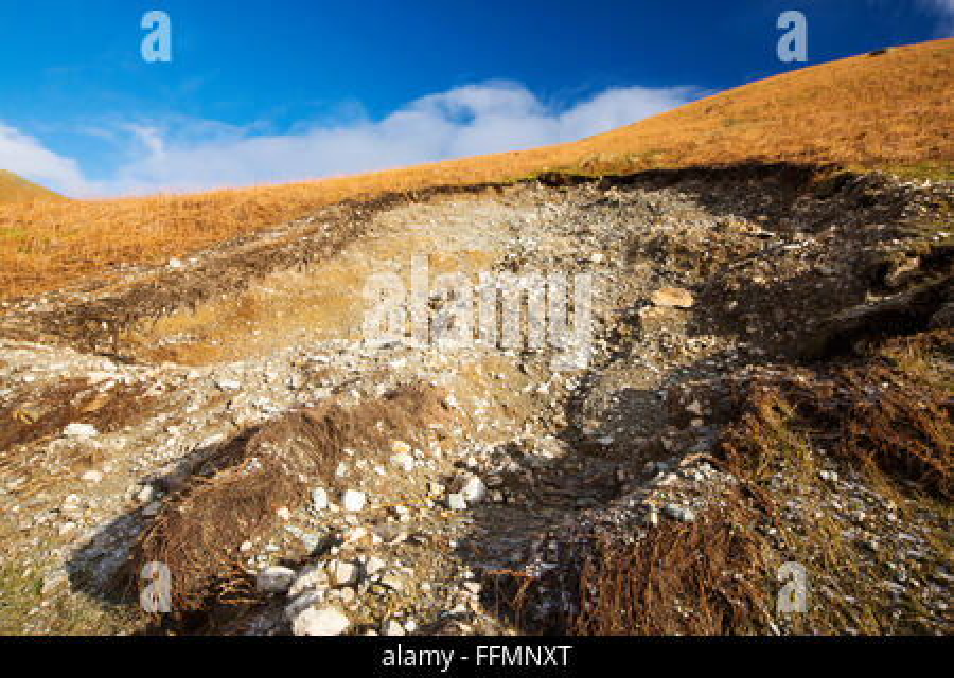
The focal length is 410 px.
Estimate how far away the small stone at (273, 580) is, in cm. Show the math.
Endpoints: (255, 578), (295, 578)
Physical size ≈ 34.7 cm
Size in pixels = 295 - 255 = 40 px
Depth = focal length * physical size / size in pixels = 410 * 34.7 / 40 = 355.7 cm
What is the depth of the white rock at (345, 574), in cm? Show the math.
Endpoints: (328, 572), (358, 572)
Physical size ≈ 23.8 cm
Size in pixels = 358 - 328 = 30 px
Depth = focal length * physical size / size in pixels = 410 * 23.8 / 30 = 325.3 cm
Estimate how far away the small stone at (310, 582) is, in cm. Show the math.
Endpoints: (287, 590), (329, 581)
Physical size ≈ 33.6 cm
Size in pixels = sqrt((329 - 287)^2 + (590 - 581)^2) = 43 px
Depth = focal length * physical size / size in pixels = 410 * 33.6 / 43 = 320.4 cm
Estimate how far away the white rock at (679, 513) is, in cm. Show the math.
Endpoints: (663, 508), (695, 518)
Physical size ≈ 26.1 cm
Size in pixels = sqrt((695 - 663)^2 + (518 - 508)^2) = 34 px
Depth = focal length * physical size / size in pixels = 410 * 26.1 / 34 = 314.7 cm
